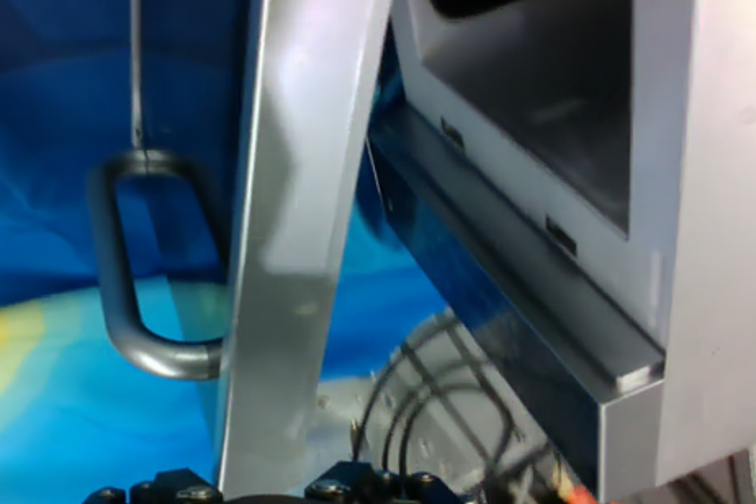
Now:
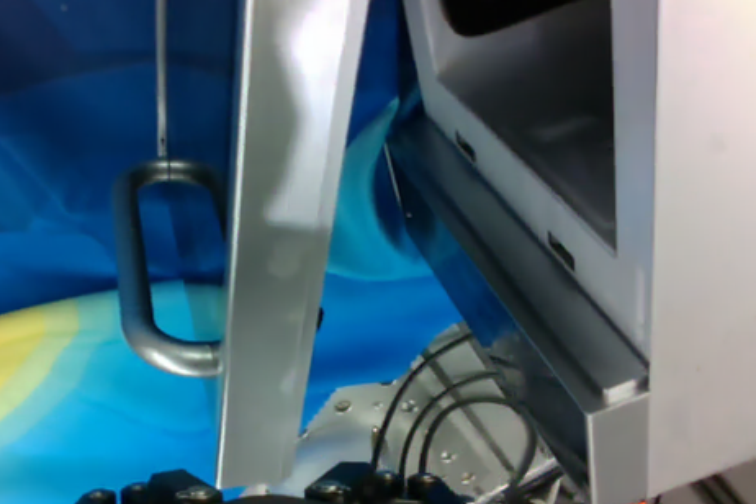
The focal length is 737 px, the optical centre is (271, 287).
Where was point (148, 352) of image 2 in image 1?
[135, 354]
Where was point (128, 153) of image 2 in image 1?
[99, 145]
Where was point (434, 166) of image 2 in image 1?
[418, 153]
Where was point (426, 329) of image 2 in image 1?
[407, 321]
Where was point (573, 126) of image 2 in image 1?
[569, 108]
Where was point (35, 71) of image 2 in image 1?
out of view
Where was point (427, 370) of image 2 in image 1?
[406, 362]
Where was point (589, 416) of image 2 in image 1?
[603, 406]
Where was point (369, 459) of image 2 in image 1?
[350, 453]
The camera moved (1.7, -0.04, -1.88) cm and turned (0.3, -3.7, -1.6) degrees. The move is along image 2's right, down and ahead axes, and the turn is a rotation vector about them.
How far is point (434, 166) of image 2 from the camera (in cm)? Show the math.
Match in image 1: (418, 153)
Lens distortion: small
Without the rotation = (418, 153) rotated by (-0.3, 3.7, 1.6) degrees = (472, 160)
Shift in x = 472 - 434 = 38 px
Pixels from centre = 472 - 271 = 201 px
Depth = (focal length × move right - pixels from centre × move ahead) / shift = (737 × 1.7 - 201 × (-1.88)) / 38 = (1252.9 - (-377.88)) / 38 = 1630.78 / 38 = 42.9 cm
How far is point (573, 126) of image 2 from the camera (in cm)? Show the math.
Match in image 1: (569, 108)
Lens distortion: small
Without the rotation = (569, 108) rotated by (-0.3, 3.7, 1.6) degrees = (631, 116)
Shift in x = 631 - 573 = 58 px
Pixels from centre = 631 - 271 = 360 px
Depth = (focal length × move right - pixels from centre × move ahead) / shift = (737 × 1.7 - 360 × (-1.88)) / 58 = (1252.9 - (-676.8)) / 58 = 1929.7 / 58 = 33.3 cm
